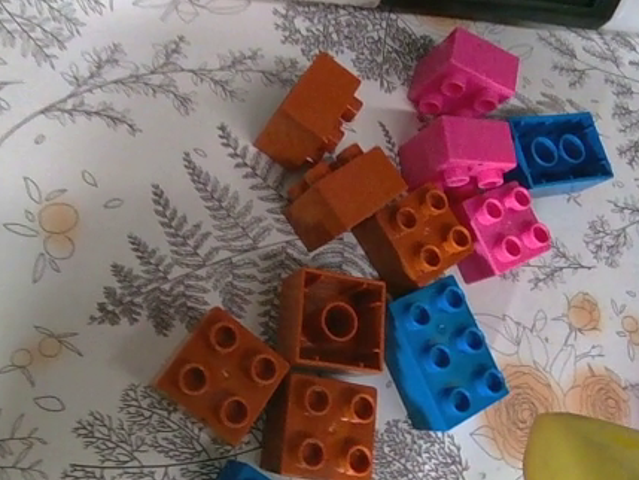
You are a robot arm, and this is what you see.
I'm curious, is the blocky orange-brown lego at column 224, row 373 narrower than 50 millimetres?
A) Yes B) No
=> A
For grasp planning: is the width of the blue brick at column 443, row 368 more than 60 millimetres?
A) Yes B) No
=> B
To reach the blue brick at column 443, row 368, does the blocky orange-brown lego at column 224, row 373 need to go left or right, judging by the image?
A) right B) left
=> A
